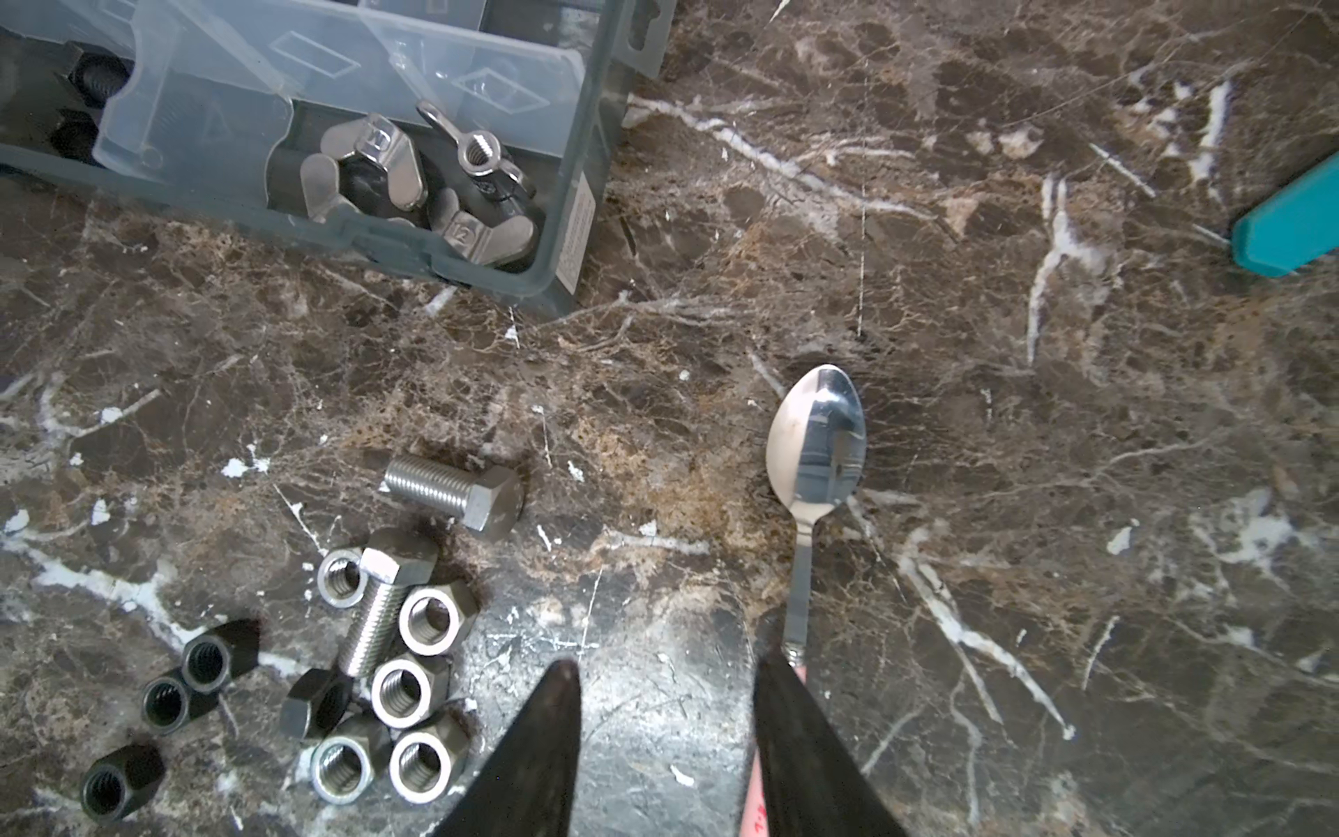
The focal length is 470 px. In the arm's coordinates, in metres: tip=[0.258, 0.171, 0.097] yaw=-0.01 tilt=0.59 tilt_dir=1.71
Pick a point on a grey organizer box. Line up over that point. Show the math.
Grey organizer box: pixel (248, 74)
Where the gripper would land: (687, 580)
Gap right in the image ≈ -0.170 m
Gap up in the image ≈ 0.185 m
Image right, in the arm's axes = (cos(yaw), sin(yaw)) = (cos(-0.01), sin(-0.01)) = (1.000, -0.010)
Image up, in the arm's axes = (-sin(yaw), cos(yaw)) = (0.010, 1.000)
Move = gap right × image right + gap up × image up = -0.170 × (1.000, -0.010) + 0.185 × (0.010, 1.000) = (-0.168, 0.187) m
New position = tip + move = (0.258, 0.171) + (-0.168, 0.187) = (0.090, 0.358) m
Length of the move = √((-0.168)² + 0.187²) = 0.251 m
Lined up before the move (within 0.02 m)? 0.251 ≥ 0.02, so no
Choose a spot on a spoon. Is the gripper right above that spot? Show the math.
Spoon: pixel (816, 440)
Where the gripper would land: (687, 580)
Gap right in the image ≈ 0.046 m
Gap up in the image ≈ 0.049 m
Image right, in the arm's axes = (cos(yaw), sin(yaw)) = (cos(-0.01), sin(-0.01)) = (1.000, -0.010)
Image up, in the arm's axes = (-sin(yaw), cos(yaw)) = (0.010, 1.000)
Move = gap right × image right + gap up × image up = 0.046 × (1.000, -0.010) + 0.049 × (0.010, 1.000) = (0.046, 0.049) m
New position = tip + move = (0.258, 0.171) + (0.046, 0.049) = (0.304, 0.220) m
Length of the move = √(0.046² + 0.049²) = 0.067 m
Lined up (within 0.02 m)? 0.067 ≥ 0.02, so no
